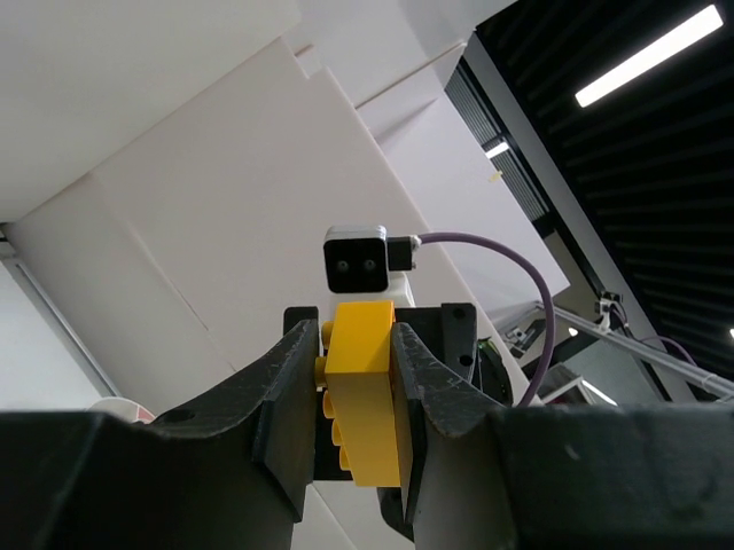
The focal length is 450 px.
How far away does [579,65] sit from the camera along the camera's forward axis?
9.719 feet

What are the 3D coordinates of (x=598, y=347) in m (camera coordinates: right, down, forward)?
(2.062, 0.601, 4.037)

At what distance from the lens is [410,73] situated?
1377mm

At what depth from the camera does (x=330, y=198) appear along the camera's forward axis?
0.72 metres

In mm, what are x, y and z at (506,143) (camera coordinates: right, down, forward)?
(1179, -1194, 3875)

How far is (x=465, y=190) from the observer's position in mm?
1968

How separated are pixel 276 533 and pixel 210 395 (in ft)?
0.10

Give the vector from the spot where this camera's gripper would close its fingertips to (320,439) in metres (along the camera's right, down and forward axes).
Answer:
(-0.023, 0.076, 0.110)

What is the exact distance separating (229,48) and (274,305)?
0.39m

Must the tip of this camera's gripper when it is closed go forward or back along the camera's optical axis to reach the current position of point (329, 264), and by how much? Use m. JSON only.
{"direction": "forward", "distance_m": 0.151}

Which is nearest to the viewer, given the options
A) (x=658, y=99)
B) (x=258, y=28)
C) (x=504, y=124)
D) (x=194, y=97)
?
(x=258, y=28)

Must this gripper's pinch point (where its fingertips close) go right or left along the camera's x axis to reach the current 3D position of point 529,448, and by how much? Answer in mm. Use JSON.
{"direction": "right", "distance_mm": 17}

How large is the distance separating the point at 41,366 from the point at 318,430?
519 millimetres

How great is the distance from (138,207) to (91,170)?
0.299ft

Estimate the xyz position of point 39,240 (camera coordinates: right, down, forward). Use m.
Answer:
(-0.533, -0.067, 0.716)

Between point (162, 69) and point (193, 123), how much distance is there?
129mm

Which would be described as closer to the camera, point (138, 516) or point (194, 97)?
point (138, 516)

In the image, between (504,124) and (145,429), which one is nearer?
(145,429)

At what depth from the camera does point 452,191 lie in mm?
1963

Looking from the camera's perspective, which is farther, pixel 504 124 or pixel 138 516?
pixel 504 124

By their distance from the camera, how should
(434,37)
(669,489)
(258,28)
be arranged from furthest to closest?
1. (434,37)
2. (258,28)
3. (669,489)

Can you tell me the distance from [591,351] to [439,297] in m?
3.85

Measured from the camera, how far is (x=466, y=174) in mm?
1973

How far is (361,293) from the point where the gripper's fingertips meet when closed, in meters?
0.16

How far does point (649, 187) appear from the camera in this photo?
9.833 feet

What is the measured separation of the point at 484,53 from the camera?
3.75m

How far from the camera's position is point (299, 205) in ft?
2.36
